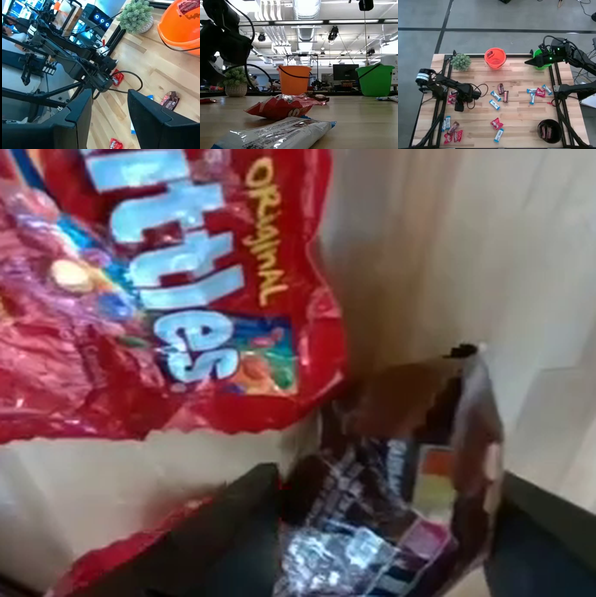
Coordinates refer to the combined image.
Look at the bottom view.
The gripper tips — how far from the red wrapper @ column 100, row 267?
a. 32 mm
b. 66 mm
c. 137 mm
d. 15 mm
b. 66 mm
